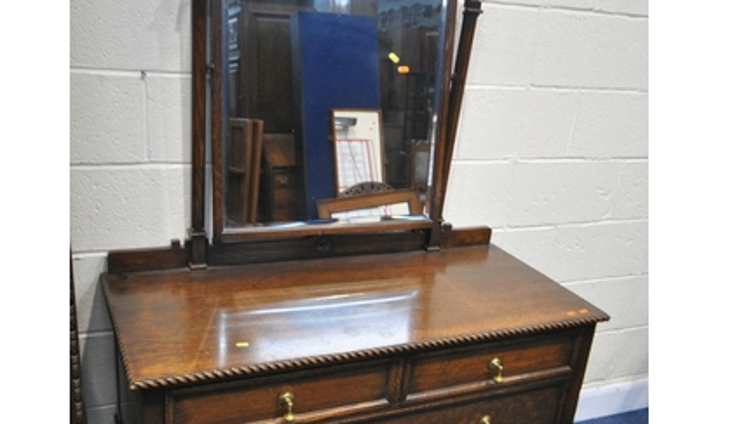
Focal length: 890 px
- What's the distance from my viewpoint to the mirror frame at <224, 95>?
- I'd estimate 189 cm.
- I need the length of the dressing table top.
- Roughly 100 cm at its longest.
